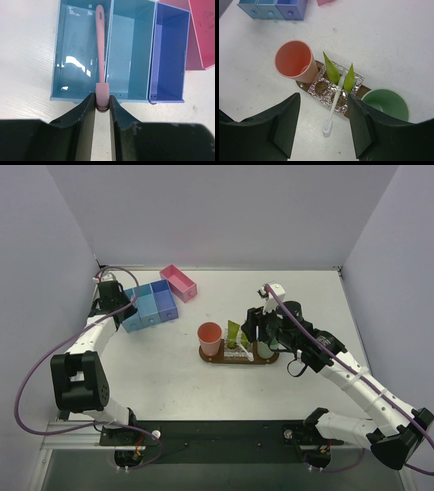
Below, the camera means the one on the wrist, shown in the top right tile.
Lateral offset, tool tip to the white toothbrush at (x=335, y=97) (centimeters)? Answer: right by 2.5
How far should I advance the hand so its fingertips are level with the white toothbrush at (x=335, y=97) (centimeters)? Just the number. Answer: 8.1
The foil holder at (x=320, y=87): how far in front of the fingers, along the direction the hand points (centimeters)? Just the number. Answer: 10.5
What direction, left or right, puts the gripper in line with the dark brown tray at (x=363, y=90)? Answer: right
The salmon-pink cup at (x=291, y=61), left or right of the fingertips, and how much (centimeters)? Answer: left by 8.8
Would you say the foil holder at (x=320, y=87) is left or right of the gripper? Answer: left
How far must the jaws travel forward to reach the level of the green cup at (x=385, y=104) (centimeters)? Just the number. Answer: 7.8
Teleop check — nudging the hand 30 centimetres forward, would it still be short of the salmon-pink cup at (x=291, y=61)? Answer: No.
